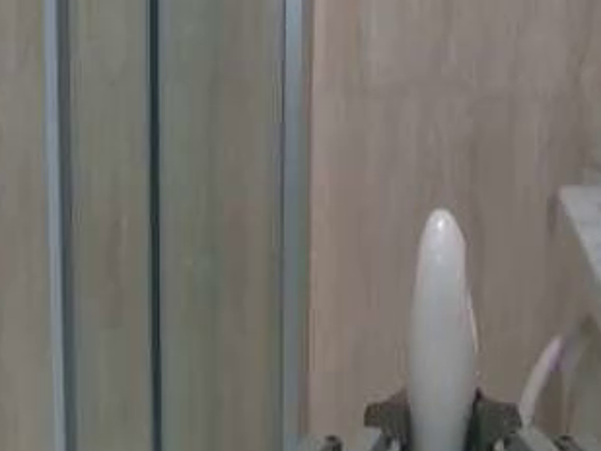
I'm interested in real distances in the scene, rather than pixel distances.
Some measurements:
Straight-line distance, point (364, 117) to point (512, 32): 0.218 metres.
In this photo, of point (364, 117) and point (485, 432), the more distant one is point (364, 117).
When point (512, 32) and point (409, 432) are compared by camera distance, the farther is point (512, 32).
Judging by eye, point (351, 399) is 0.880 metres from the camera.
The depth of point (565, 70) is 0.807 metres.
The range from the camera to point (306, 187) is 0.889 metres.
